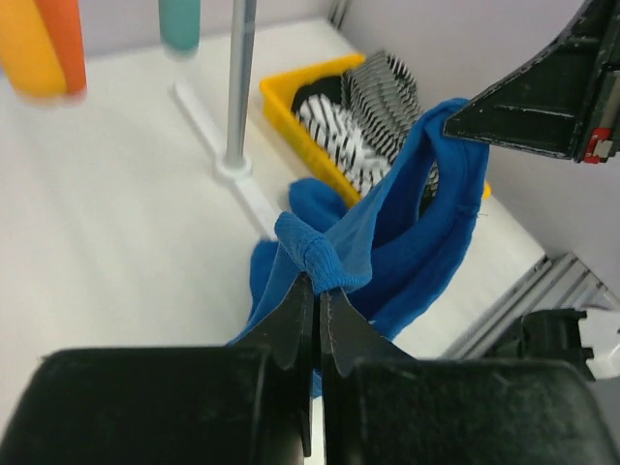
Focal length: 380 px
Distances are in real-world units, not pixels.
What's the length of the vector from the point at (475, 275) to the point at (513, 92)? It comes to 454 mm.
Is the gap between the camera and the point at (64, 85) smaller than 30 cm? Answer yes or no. yes
